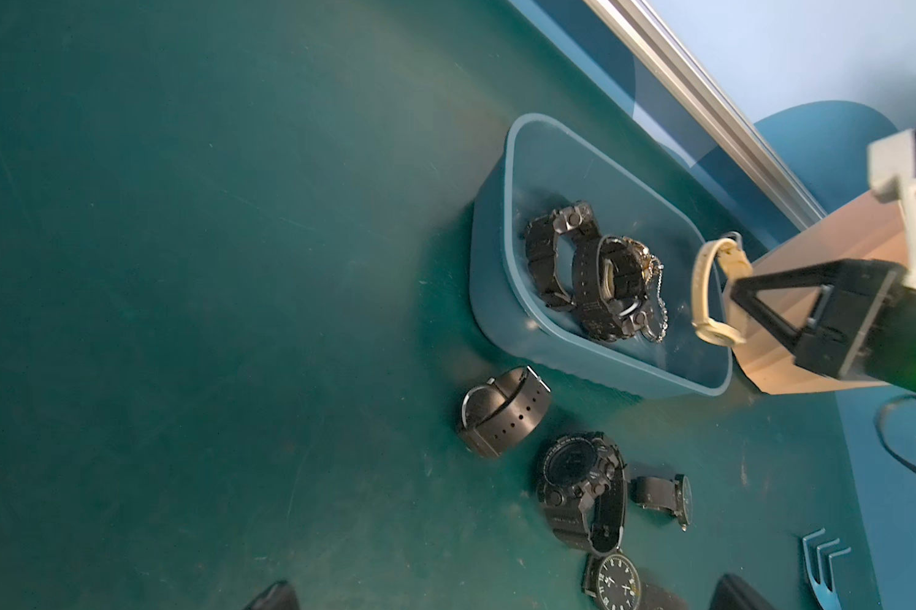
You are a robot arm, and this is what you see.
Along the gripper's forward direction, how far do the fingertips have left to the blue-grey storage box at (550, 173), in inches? 11.0
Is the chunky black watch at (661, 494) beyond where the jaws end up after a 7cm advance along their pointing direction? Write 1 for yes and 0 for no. 1
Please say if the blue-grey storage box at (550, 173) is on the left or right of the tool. right
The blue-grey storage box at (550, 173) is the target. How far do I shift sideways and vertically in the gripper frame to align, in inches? right by 1.4, then up by 2.0
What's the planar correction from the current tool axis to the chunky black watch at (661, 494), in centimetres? right by 12.0, then down by 15.7
